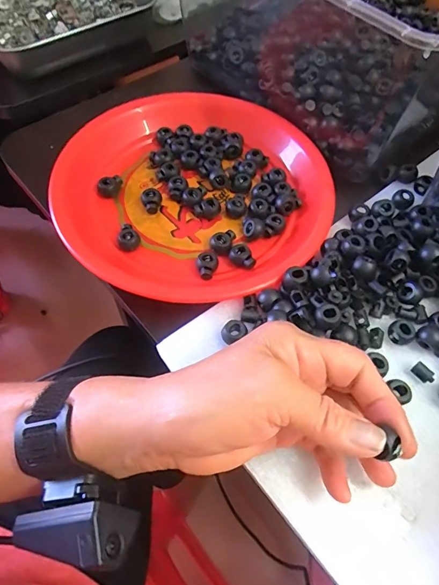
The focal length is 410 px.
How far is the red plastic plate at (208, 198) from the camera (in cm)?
35.9
